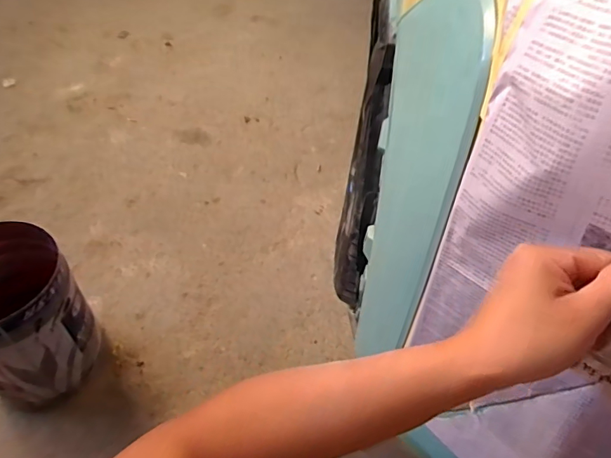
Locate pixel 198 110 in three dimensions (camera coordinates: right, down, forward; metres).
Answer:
(-0.467, -0.514, 1.829)

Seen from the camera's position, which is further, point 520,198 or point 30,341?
point 30,341

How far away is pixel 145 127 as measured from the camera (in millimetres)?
1747

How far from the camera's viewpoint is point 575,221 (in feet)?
1.002

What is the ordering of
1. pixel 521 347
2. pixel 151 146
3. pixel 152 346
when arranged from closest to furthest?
pixel 521 347 < pixel 152 346 < pixel 151 146

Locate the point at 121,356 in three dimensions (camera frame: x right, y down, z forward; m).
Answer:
(-0.461, 0.318, 1.041)

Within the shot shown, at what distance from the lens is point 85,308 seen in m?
0.913

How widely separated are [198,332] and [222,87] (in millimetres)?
1323

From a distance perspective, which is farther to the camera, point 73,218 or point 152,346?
point 73,218

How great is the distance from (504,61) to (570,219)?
12.8 centimetres

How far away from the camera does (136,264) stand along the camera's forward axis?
123.9 cm

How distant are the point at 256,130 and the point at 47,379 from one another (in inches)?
49.30

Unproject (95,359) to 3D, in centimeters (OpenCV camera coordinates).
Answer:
(-50.0, 31.0, 98.5)

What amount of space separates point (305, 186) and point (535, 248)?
126.6 centimetres

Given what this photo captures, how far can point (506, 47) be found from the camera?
0.340 m

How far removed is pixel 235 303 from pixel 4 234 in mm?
581

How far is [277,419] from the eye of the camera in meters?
0.308

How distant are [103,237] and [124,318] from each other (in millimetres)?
327

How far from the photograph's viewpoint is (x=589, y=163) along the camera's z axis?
0.277 metres

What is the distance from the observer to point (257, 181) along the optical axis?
1.569m

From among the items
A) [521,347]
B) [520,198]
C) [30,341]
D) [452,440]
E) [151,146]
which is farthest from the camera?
[151,146]

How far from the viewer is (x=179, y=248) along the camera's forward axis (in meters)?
1.284

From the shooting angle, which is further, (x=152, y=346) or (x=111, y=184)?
(x=111, y=184)
